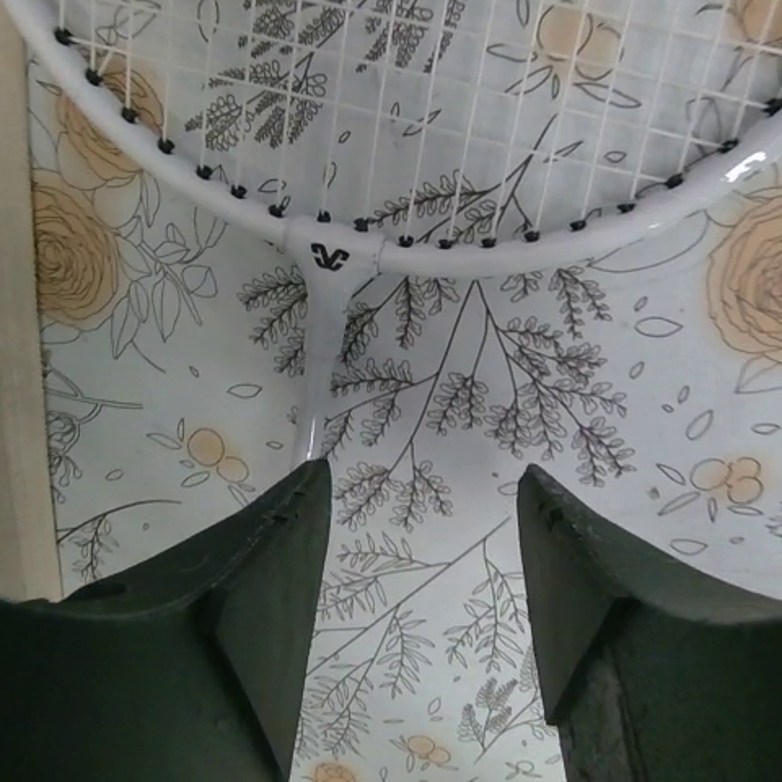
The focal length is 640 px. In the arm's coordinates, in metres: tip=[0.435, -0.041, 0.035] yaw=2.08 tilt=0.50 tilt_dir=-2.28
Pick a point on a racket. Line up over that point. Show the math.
Racket: pixel (406, 137)
Going straight down, the gripper lands at: (436, 439)
Error right in the image ≈ -0.008 m
Error up in the image ≈ 0.074 m
Image right, in the arm's axes = (cos(yaw), sin(yaw)) = (cos(2.08), sin(2.08)) = (-0.487, 0.873)
Image up, in the arm's axes = (-sin(yaw), cos(yaw)) = (-0.873, -0.487)
Move = error right · image right + error up · image up = -0.008 · (-0.487, 0.873) + 0.074 · (-0.873, -0.487) = (-0.061, -0.043) m
Target = tip + move = (0.435, -0.041) + (-0.061, -0.043) = (0.374, -0.084) m
Length of the move = √((-0.061)² + (-0.043)²) = 0.075 m
Lined up before moving (within 0.02 m)? 0.075 ≥ 0.02, so no
